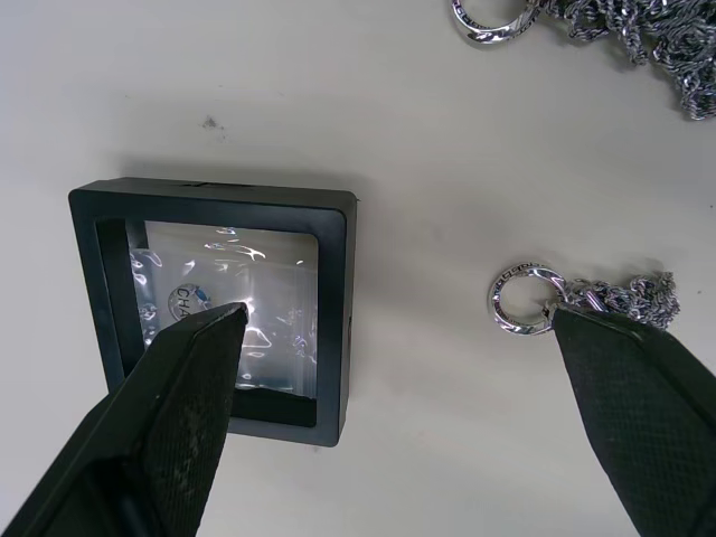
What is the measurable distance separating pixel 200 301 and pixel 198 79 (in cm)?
6.6

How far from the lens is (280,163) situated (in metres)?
0.13

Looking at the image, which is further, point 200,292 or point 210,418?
point 200,292

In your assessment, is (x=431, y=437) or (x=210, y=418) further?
(x=431, y=437)

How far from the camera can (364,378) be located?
15.1 cm

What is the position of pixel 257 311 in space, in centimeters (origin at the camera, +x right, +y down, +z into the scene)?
(-3.2, 1.4, 13.9)

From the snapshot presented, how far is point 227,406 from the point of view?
3.47 inches

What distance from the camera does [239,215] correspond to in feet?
0.37

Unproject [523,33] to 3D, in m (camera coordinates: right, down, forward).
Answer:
(0.039, -0.056, 0.104)

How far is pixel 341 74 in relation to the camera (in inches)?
4.55

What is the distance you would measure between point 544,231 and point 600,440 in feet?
0.20

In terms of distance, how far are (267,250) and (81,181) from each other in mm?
68

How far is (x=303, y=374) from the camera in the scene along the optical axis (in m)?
0.14

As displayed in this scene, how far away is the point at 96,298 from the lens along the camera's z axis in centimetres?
13.1

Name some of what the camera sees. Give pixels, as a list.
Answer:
- display case [217, 300]
- chain [582, 299]

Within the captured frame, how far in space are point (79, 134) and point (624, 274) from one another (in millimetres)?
168

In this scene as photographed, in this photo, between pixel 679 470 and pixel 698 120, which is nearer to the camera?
pixel 679 470

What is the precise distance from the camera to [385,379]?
0.15 meters
